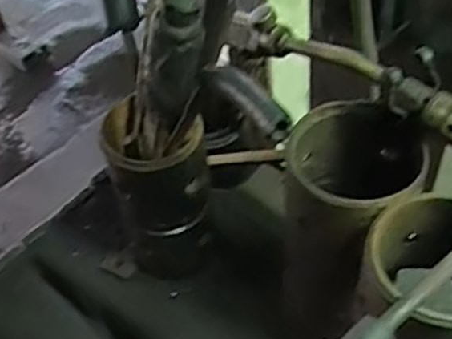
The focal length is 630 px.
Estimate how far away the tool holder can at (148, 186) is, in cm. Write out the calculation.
Endpoints: (130, 96), (154, 275)
Physical size ≈ 15.8 cm
Size in pixels = √((154 - 130)² + (275 - 96)²) = 181 px
Distance = focal length · physical size / size in pixels = 630 · 15.8 / 181 = 55.0 cm
